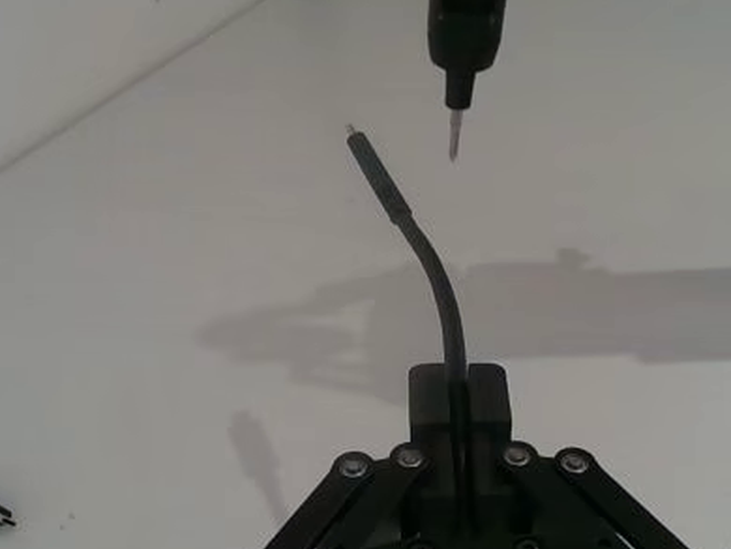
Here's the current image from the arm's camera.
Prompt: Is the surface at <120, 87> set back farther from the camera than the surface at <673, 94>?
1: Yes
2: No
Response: 1

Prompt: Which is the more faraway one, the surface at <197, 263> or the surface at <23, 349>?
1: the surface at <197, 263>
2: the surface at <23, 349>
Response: 1

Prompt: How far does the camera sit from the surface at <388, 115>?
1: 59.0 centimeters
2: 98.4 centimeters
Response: 1

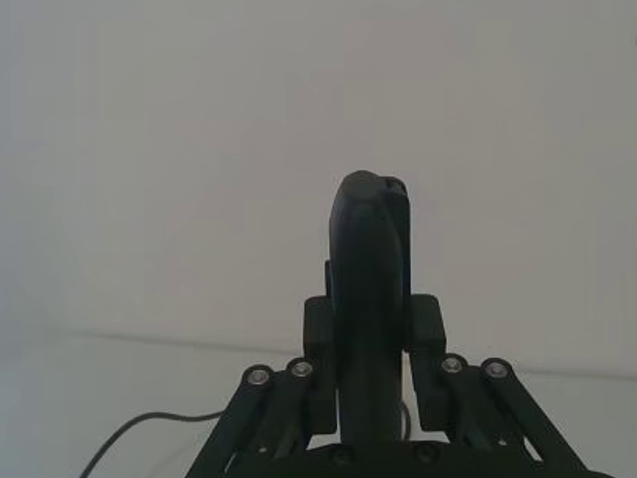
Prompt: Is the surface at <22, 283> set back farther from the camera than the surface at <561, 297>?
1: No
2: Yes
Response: 2

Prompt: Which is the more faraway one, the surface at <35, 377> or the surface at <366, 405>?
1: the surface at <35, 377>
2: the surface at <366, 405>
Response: 1

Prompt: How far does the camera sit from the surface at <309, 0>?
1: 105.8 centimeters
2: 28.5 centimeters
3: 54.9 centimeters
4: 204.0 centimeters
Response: 3

